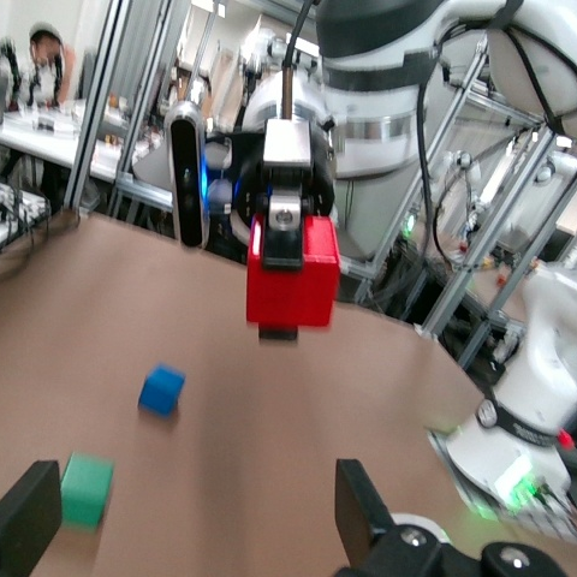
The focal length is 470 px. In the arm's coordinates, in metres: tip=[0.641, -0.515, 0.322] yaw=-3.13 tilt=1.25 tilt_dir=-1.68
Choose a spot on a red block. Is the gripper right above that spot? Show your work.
Red block: at (285, 301)
Where the gripper would land: below the image
Offset right in the image ≈ 0.052 m
Offset up in the image ≈ 0.168 m
Image right, in the arm's axes = (cos(yaw), sin(yaw)) = (cos(-3.13), sin(-3.13)) = (-1.000, -0.012)
Image up, in the arm's axes = (-sin(yaw), cos(yaw)) = (0.012, -1.000)
Move = offset right × image right + offset up × image up = 0.052 × (-1.000, -0.012) + 0.168 × (0.012, -1.000) = (-0.050, -0.169) m
Target = tip + move = (0.641, -0.515) + (-0.050, -0.169) = (0.591, -0.684) m
Distance to move = √((-0.050)² + (-0.169)²) = 0.176 m
Lined up (within 0.02 m)? 0.176 ≥ 0.02, so no
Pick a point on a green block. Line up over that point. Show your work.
Green block: at (87, 480)
Where the gripper would land: below the image
Offset right in the image ≈ -0.046 m
Offset up in the image ≈ 0.239 m
Image right, in the arm's axes = (cos(yaw), sin(yaw)) = (cos(-3.13), sin(-3.13)) = (-1.000, -0.012)
Image up, in the arm's axes = (-sin(yaw), cos(yaw)) = (0.012, -1.000)
Move = offset right × image right + offset up × image up = -0.046 × (-1.000, -0.012) + 0.239 × (0.012, -1.000) = (0.049, -0.238) m
Target = tip + move = (0.641, -0.515) + (0.049, -0.238) = (0.690, -0.753) m
Distance to move = √(0.049² + (-0.238)²) = 0.243 m
Lined up already (within 0.02 m)? 0.243 ≥ 0.02, so no
